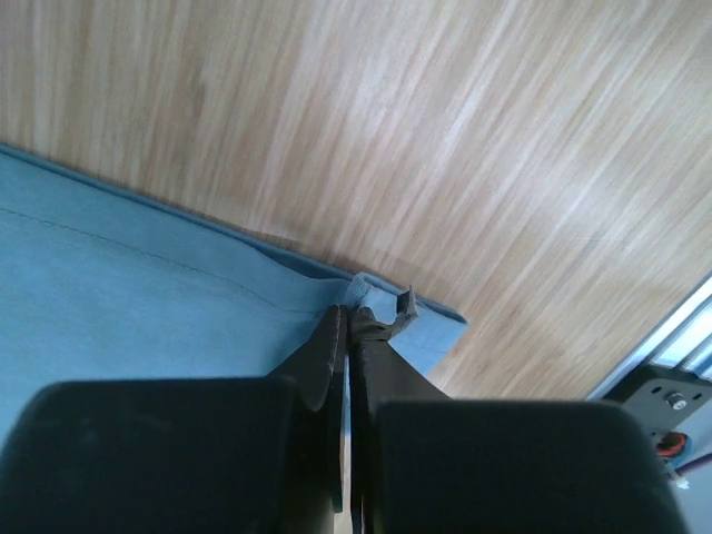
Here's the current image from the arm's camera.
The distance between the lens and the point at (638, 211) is 7 inches.
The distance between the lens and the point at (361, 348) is 4 inches.
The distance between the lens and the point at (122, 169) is 5 inches.
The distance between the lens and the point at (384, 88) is 5 inches.
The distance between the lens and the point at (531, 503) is 1 inch.
